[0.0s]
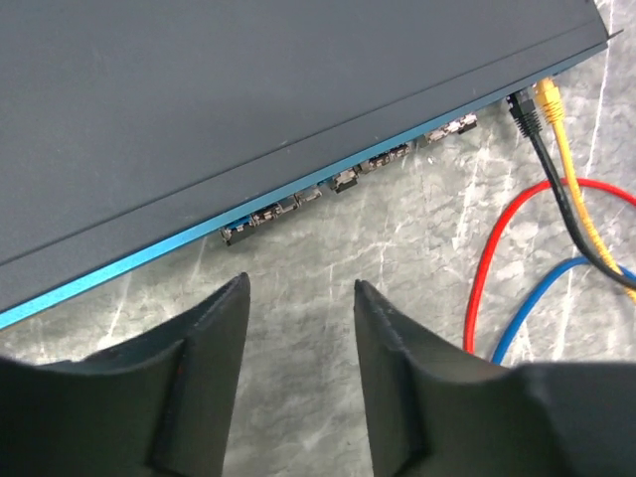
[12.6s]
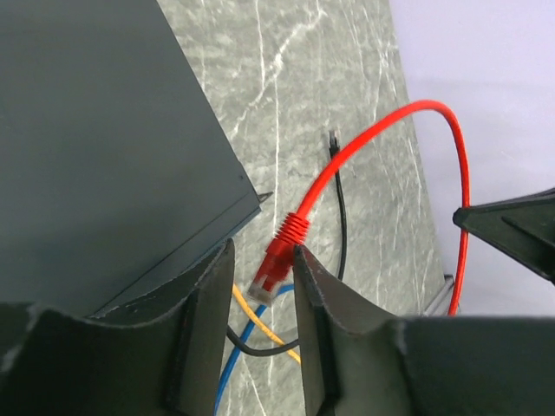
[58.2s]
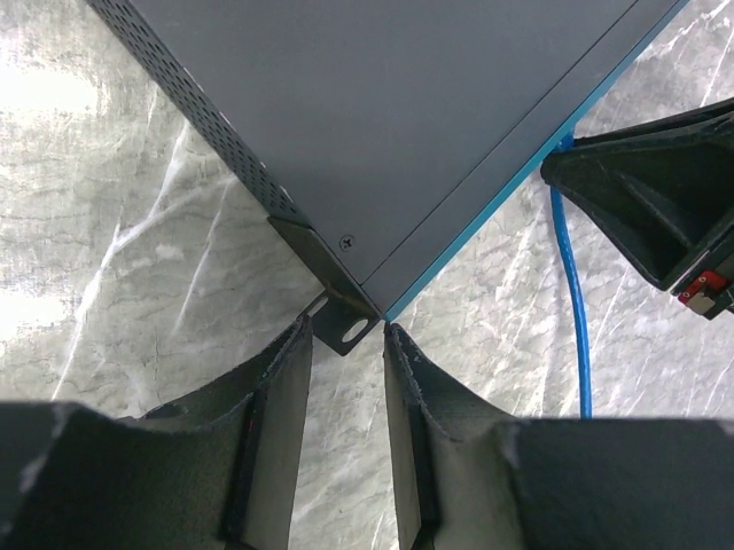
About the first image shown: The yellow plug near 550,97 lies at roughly twenty-six centimetres from the camera.
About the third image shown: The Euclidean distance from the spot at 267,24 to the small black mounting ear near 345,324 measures ten centimetres.
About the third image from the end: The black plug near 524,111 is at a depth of twenty-five centimetres.
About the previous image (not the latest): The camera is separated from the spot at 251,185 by twenty-nine centimetres.
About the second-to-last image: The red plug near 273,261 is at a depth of sixteen centimetres.
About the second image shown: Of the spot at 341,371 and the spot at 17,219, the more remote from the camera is the spot at 17,219.
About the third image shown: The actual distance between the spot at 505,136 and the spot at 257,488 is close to fifteen centimetres.
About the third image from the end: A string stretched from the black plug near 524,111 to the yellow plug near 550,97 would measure three centimetres.
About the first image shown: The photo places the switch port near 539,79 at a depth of twenty-four centimetres.
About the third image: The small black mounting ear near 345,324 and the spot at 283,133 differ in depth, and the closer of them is the spot at 283,133.
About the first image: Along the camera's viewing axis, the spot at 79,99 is fifteen centimetres out.
